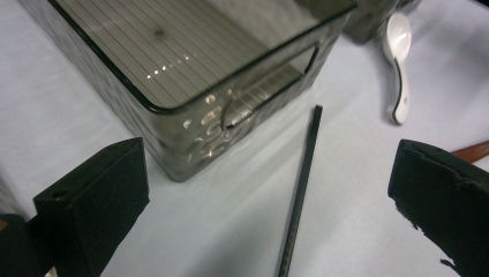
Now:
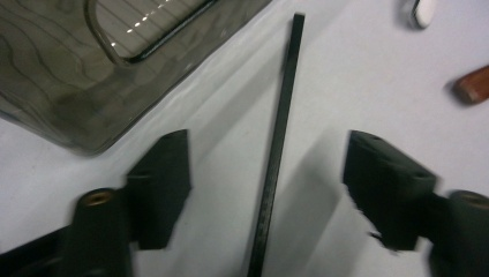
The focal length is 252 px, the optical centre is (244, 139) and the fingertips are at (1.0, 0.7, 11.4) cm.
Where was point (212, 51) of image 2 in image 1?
[261, 122]
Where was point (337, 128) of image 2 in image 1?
[341, 184]
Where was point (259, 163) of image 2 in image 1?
[288, 201]
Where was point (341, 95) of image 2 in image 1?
[344, 162]
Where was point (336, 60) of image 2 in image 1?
[341, 139]
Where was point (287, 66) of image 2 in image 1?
[310, 139]
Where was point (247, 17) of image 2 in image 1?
[286, 103]
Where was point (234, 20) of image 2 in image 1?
[279, 105]
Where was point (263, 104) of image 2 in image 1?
[292, 162]
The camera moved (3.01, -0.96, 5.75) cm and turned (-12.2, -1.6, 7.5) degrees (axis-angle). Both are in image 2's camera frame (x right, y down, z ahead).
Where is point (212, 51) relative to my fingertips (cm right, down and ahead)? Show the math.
Same point in image 1: (261, 122)
Lens distortion: small
Corrected for the turn = (261, 122) rotated by (12.2, 1.6, -7.5) degrees = (263, 64)
Parallax in x = 263 − 212 = 51 px
Pixels from centre = 263 − 244 = 19 px
Depth = (focal length × move right − pixels from centre × move ahead) / parallax = (252 × 3.01 − 19 × 5.75) / 51 = (758.52 − 109.25) / 51 = 649.27 / 51 = 12.7 cm
Right of the camera = (x − centre x) × depth / focal length = (212 − 244) × 12.7 / 252 = -1.6 cm
Down from the camera = (y − centre y) × depth / focal length = (51 − 139) × 12.7 / 252 = -4.4 cm
Offset = (right, down, depth) − fingertips = (-1.6, -4.4, 12.7) − (1.0, 0.7, 11.4) = (-2.6, -5.1, 1.3) cm
Between the fingers? no
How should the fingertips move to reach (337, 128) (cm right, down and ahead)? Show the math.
Same point in image 1: (341, 184)
Lens distortion: small
Corrected for the turn = (341, 184) rotated by (12.2, 1.6, -7.5) degrees = (350, 117)
Parallax in x = 350 − 337 = 13 px
Pixels from centre = 350 − 244 = 106 px
Depth = (focal length × move right − pixels from centre × move ahead) / parallax = (252 × 3.01 − 106 × 5.75) / 13 = (758.52 − 609.5) / 13 = 149.02 / 13 = 11.5 cm
Right of the camera = (x − centre x) × depth / focal length = (337 − 244) × 11.5 / 252 = 4.2 cm
Down from the camera = (y − centre y) × depth / focal length = (128 − 139) × 11.5 / 252 = -0.5 cm
Offset = (right, down, depth) − fingertips = (4.2, -0.5, 11.5) − (1.0, 0.7, 11.4) = (3.2, -1.2, 0.1) cm
Between the fingers? maybe
